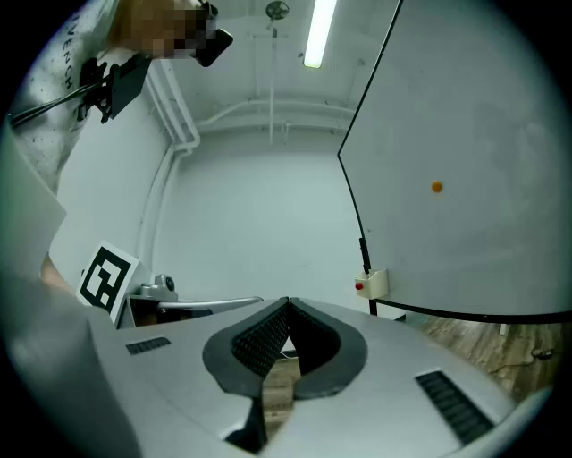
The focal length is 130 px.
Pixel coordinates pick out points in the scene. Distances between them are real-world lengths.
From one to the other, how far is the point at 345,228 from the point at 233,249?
4.823ft

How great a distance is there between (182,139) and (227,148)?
71.9cm

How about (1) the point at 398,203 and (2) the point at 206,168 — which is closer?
(1) the point at 398,203

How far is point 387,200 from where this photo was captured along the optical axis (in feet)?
1.587

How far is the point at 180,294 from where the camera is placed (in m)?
1.378

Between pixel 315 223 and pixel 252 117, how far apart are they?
1.916 m

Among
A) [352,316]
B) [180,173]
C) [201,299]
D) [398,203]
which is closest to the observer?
[352,316]

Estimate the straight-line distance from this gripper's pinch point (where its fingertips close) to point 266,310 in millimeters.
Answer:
25

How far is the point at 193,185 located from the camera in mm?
1746

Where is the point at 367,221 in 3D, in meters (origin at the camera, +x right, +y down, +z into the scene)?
(0.416, -0.033, 0.633)

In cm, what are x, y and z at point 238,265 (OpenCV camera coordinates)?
(-58.0, 44.8, 153.2)

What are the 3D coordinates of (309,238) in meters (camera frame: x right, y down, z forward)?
(0.287, 0.133, 1.668)

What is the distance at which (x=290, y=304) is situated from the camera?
0.098 meters

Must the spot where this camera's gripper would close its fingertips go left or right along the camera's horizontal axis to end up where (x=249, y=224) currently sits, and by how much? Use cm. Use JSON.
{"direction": "left", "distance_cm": 45.7}

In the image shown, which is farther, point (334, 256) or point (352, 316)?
point (334, 256)

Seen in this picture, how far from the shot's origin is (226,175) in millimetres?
1809

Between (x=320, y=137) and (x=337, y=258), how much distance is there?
2086 mm

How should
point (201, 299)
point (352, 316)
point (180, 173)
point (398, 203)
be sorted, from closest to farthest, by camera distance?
1. point (352, 316)
2. point (398, 203)
3. point (201, 299)
4. point (180, 173)

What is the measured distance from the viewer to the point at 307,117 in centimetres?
181.5

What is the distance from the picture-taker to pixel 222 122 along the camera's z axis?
173.0cm

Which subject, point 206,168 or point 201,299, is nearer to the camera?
point 201,299

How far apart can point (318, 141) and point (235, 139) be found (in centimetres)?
144.5

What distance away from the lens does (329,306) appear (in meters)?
0.085

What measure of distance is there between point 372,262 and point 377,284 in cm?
14.7

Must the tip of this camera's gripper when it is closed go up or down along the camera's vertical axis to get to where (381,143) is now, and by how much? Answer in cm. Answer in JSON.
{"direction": "up", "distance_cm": 41.3}

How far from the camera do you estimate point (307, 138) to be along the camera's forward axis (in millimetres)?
2107

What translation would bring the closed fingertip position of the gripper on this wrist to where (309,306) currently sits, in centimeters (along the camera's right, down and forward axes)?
(2.3, 0.3, -1.9)
